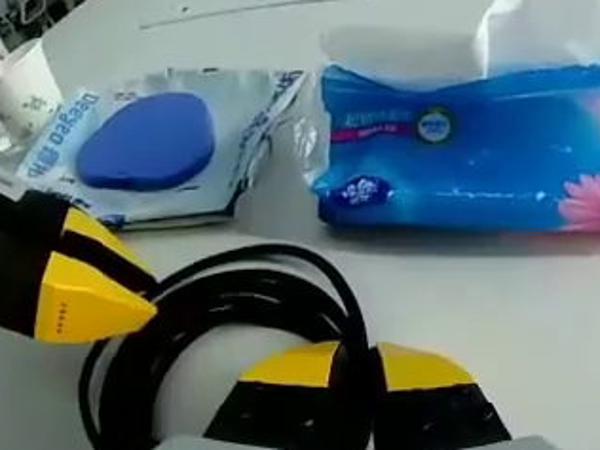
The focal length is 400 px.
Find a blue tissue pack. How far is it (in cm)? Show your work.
Pixel: (525, 149)
Opposite edges: (478, 78), (478, 228)
Size in the image = 228 - 78 = 150 px
Physical size ≈ 5.9 cm
Depth = focal length * physical size / size in the image = 400 * 5.9 / 150 = 15.7 cm
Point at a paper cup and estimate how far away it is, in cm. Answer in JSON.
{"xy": [21, 93], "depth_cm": 23.8}
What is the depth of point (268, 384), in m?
0.086
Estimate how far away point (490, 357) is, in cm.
12.8
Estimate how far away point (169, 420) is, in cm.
12.4
